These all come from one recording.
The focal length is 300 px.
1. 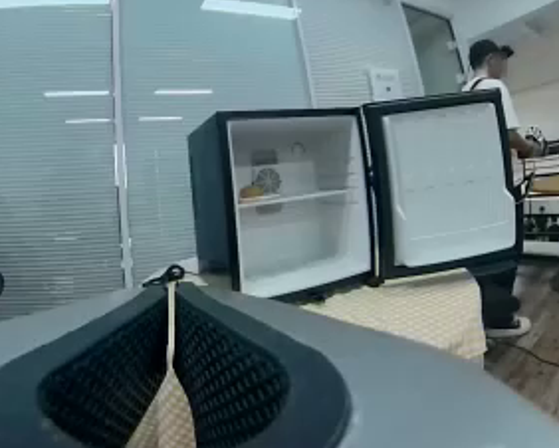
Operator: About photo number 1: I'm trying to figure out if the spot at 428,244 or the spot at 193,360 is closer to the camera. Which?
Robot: The spot at 193,360.
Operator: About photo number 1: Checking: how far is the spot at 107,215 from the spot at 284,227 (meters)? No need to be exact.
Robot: 0.78 meters.
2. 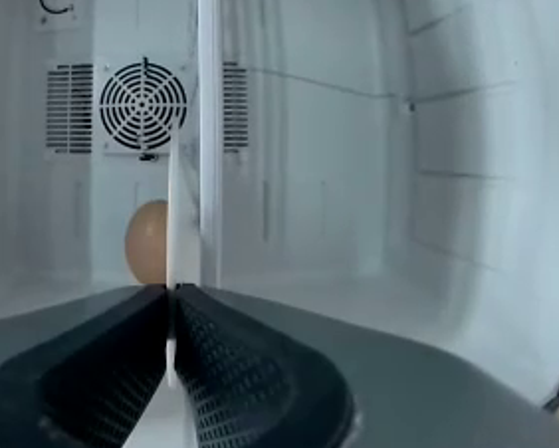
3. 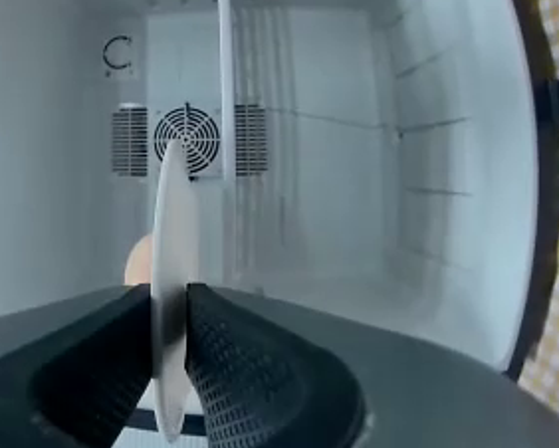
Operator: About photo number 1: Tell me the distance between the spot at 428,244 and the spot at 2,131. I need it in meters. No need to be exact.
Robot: 1.60 meters.
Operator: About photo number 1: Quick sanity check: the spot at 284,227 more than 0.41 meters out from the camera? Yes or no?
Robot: Yes.
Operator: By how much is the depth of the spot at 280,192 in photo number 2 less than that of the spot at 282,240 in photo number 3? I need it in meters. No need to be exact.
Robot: 0.09 meters.
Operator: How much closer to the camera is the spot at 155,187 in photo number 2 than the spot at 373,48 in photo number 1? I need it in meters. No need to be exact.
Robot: 1.73 meters.
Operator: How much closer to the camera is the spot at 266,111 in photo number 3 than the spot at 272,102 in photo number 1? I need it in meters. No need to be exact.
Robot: 1.22 meters.
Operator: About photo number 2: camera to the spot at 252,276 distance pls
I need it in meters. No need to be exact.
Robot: 0.31 meters.
